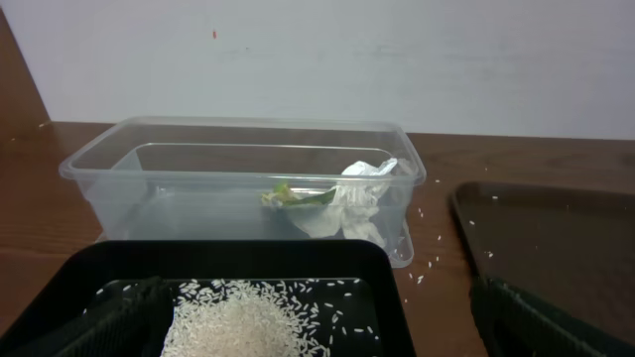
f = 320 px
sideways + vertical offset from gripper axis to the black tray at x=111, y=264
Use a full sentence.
In the gripper's own frame, pointing the fingers straight at the black tray at x=111, y=264 calls for a shift of 189mm left and 125mm down.
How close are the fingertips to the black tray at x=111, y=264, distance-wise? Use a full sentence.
The gap between the jaw tips and the black tray at x=111, y=264 is about 274mm.
